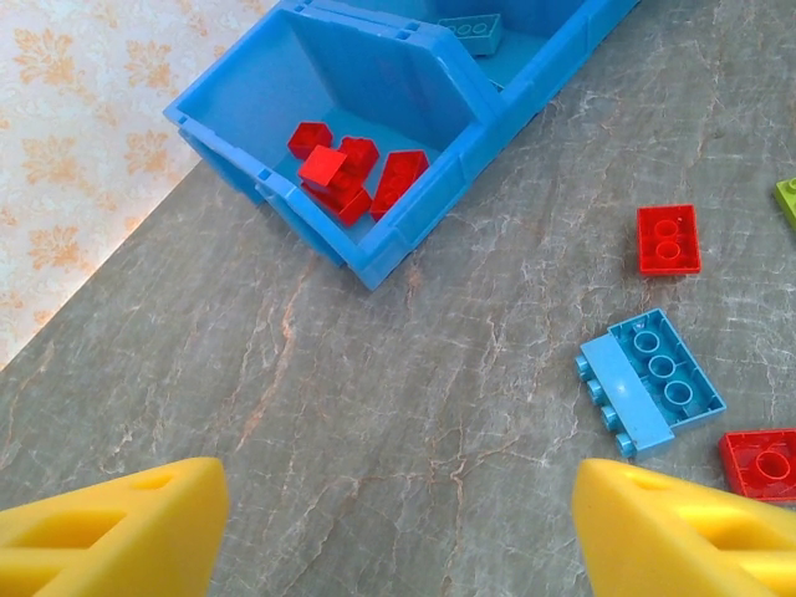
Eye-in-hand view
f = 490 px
In order to align with the yellow-green brick, should the arm translate left or right? Tell me briefly.
=> It's right for the yellow-green brick.
How far must the jaws travel forward to reach the level of the yellow-green brick, in cm? Tell me briefly.
=> It's 23.4 cm.
